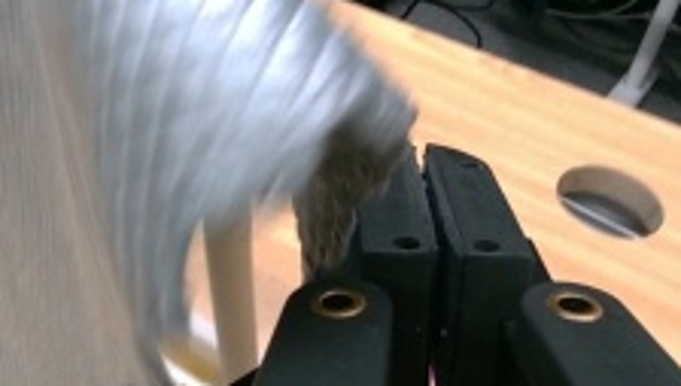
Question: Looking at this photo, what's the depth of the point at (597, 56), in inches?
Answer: 65.5

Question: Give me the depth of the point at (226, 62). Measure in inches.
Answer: 2.7

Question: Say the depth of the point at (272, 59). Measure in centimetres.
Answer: 6.9

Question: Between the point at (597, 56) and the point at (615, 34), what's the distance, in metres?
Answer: 0.140

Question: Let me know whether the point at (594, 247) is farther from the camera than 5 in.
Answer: Yes.

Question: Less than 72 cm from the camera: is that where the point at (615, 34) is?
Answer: No.

